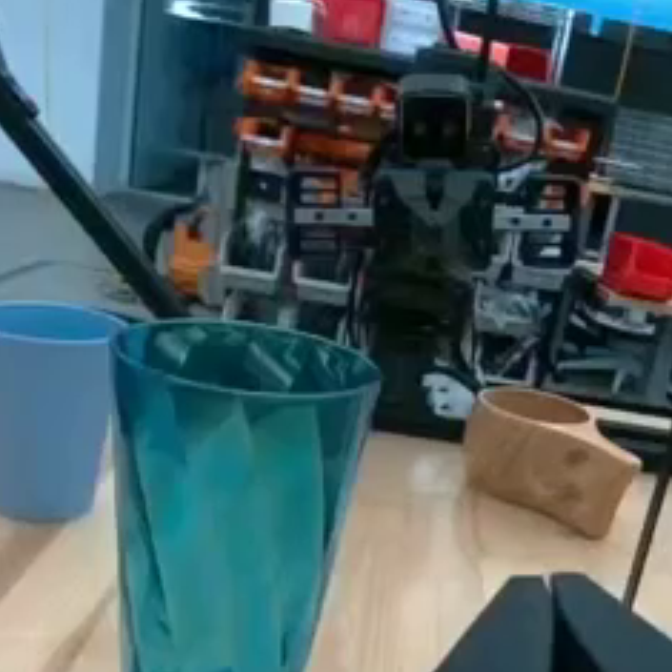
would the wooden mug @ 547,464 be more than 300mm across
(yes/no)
No
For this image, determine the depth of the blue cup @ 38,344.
It's about 45.7cm away.
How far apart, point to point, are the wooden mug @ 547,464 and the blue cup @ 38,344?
Looks like 32.6cm.
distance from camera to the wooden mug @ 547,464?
About 63.0cm from the camera.
